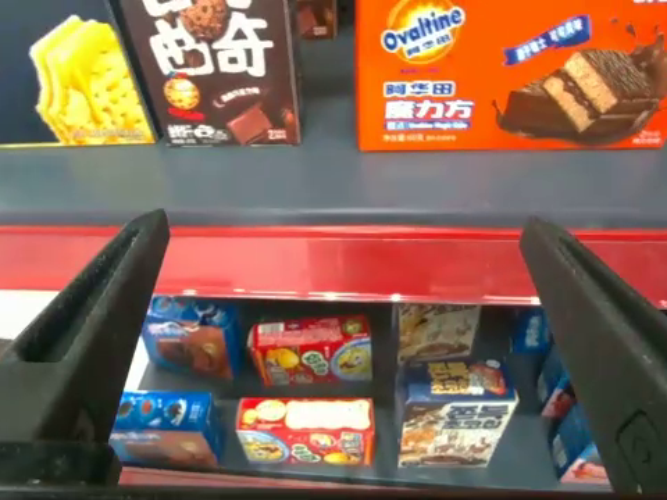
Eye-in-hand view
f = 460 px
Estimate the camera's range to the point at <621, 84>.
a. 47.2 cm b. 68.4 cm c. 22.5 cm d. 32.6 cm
c
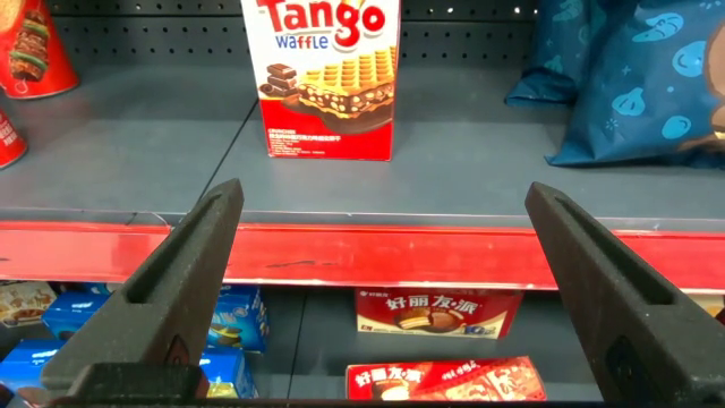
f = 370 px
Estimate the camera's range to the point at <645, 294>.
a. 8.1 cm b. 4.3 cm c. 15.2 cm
a
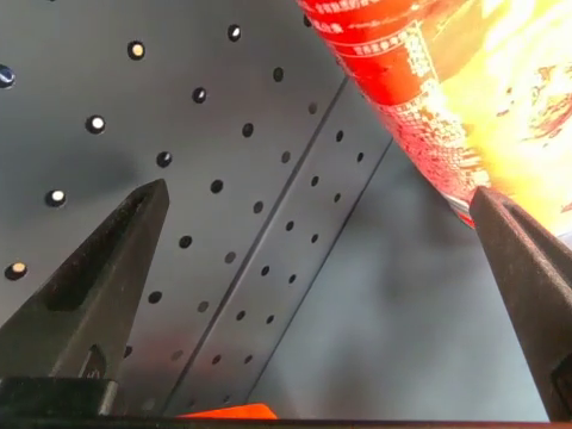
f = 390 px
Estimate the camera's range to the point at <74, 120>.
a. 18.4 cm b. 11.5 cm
b
